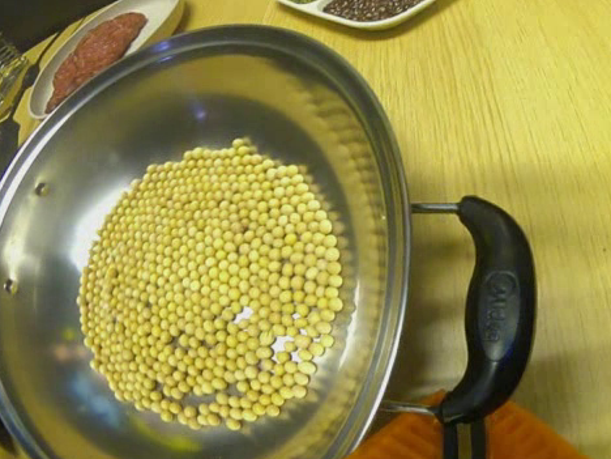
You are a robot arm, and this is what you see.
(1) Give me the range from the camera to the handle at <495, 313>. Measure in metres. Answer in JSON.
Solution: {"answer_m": 0.099}
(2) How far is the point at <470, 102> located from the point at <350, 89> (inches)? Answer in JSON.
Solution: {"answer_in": 3.7}
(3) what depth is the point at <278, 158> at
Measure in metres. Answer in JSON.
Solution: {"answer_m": 0.227}
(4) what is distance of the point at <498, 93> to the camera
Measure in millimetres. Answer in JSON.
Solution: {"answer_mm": 213}
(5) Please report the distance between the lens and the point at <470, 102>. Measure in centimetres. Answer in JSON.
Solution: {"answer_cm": 21.7}
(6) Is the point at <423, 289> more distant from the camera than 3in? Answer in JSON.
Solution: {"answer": true}
